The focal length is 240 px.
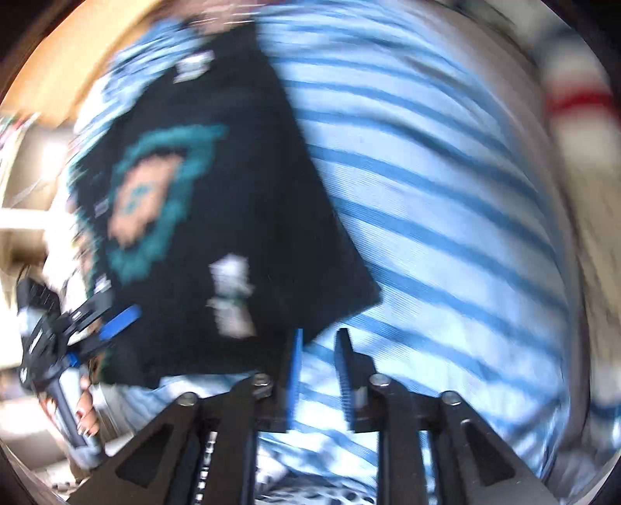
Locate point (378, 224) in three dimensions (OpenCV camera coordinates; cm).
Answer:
(4.7, -3.0, 16.1)

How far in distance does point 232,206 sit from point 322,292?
0.10 m

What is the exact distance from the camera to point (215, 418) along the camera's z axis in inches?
2.59

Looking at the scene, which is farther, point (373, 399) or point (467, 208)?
point (467, 208)

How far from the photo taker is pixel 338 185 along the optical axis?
0.17 meters

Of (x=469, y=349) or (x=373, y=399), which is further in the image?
(x=469, y=349)

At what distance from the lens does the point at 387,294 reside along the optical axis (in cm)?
16.1

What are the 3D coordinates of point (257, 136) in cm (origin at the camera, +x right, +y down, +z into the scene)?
(-4.7, -11.2, 17.8)

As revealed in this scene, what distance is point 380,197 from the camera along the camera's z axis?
0.16m

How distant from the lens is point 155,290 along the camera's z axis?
200mm

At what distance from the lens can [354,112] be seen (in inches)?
6.33

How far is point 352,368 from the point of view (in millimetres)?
90

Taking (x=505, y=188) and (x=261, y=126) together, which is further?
(x=261, y=126)

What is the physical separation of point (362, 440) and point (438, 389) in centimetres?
8.3

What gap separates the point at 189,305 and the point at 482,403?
27.3 centimetres

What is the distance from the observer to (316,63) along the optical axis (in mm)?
168

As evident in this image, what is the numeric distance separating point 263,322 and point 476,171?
7.89 inches
